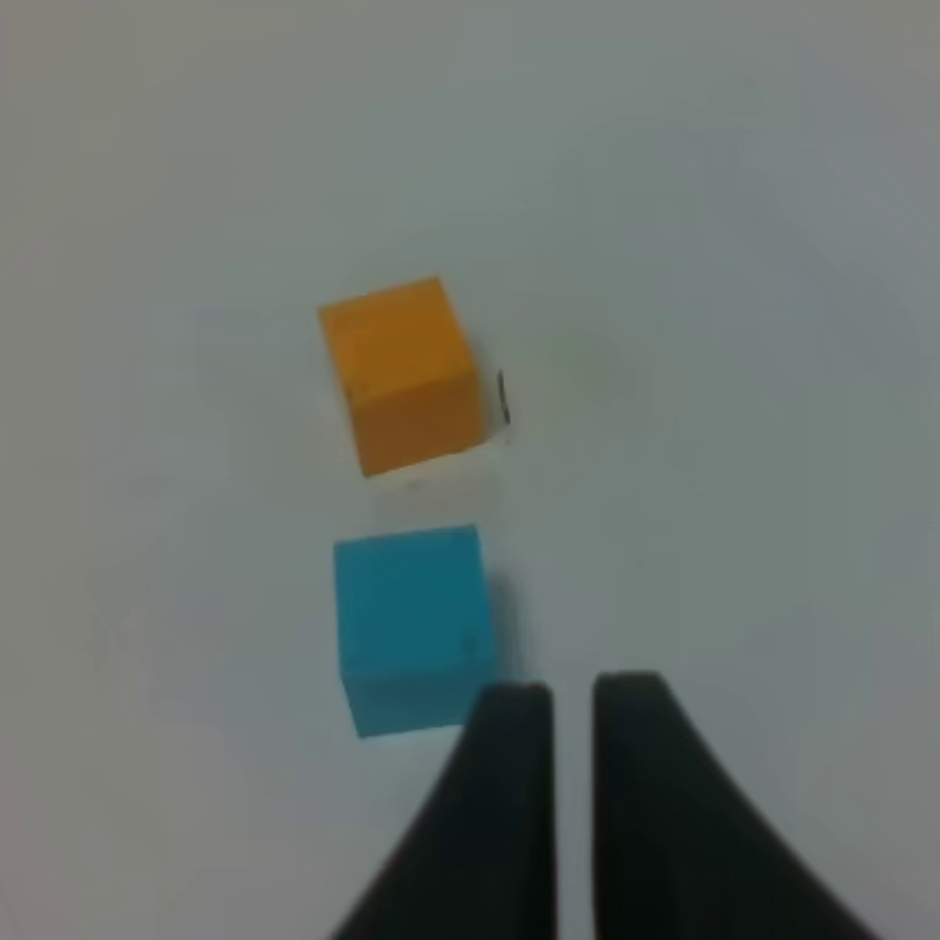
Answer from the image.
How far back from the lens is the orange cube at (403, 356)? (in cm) approximately 40.3 centimetres
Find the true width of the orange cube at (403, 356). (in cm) approximately 3.9 centimetres
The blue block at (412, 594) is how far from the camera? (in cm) approximately 35.7 centimetres
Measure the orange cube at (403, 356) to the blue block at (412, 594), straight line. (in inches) approximately 3.1 inches
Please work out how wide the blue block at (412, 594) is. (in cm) approximately 3.9 centimetres
